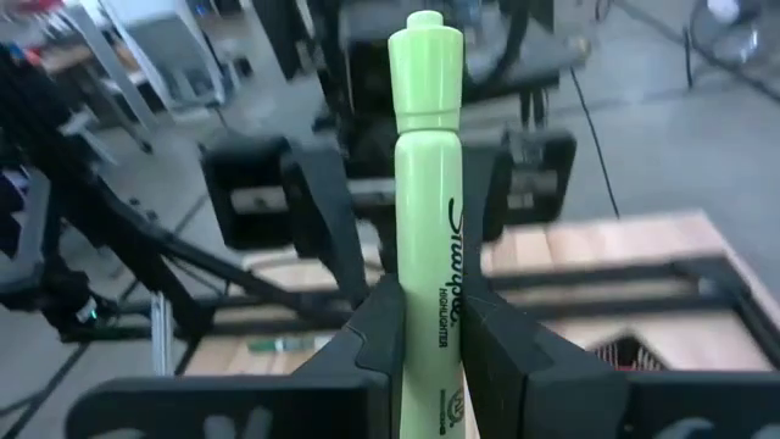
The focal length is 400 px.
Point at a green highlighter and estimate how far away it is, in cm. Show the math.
Location: (427, 46)
Endpoints: (398, 225), (463, 224)
Size in pixels = sqrt((463 - 398)**2 + (225 - 224)**2) = 65 px
Real size ~ 1.5 cm
Distance = focal length * real size / size in pixels = 400 * 1.5 / 65 = 9.2 cm
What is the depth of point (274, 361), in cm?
55.1
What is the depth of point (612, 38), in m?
3.460
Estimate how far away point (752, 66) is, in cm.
252.3
